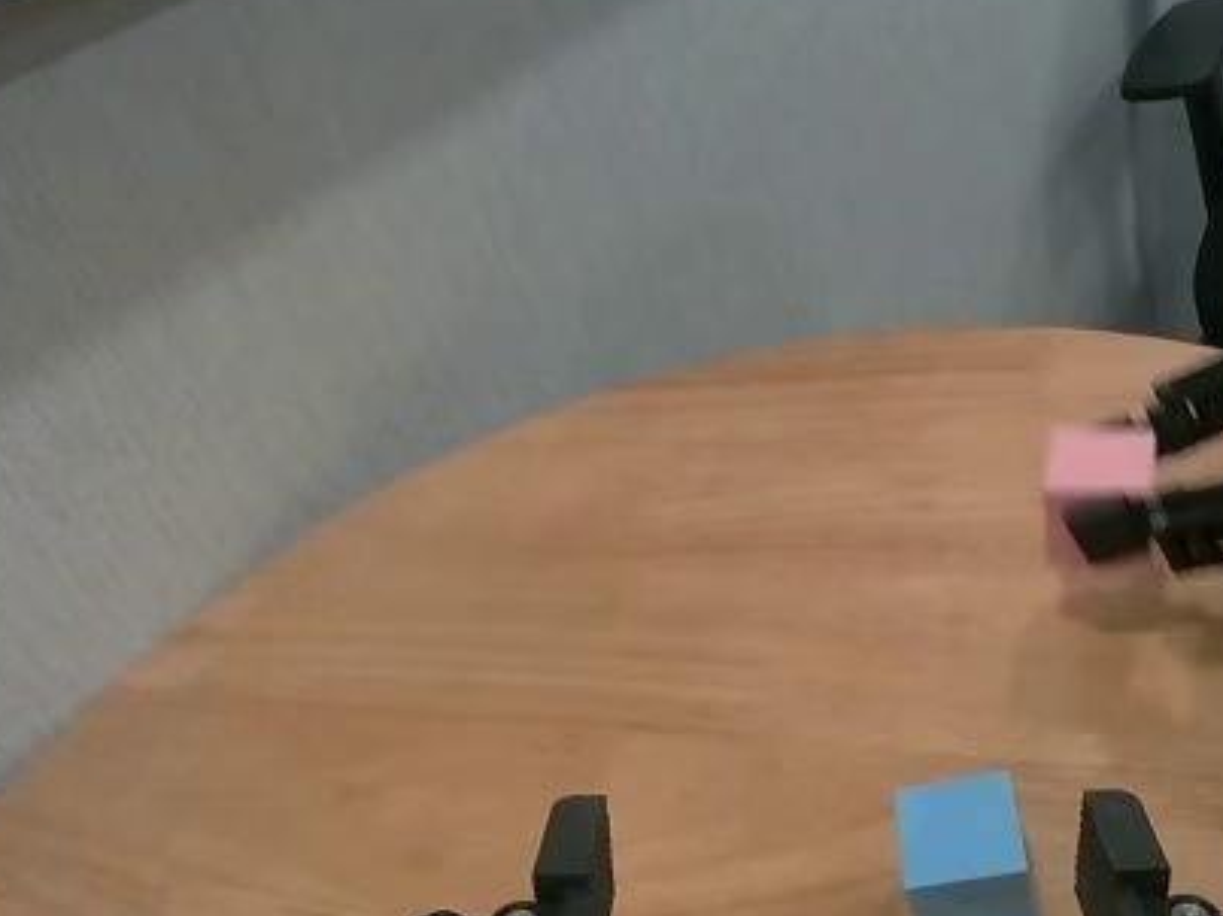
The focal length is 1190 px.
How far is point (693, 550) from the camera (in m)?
0.451
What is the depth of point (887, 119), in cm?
90.8
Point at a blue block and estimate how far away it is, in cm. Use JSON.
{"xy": [960, 838], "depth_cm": 28.9}
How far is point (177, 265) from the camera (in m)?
0.479
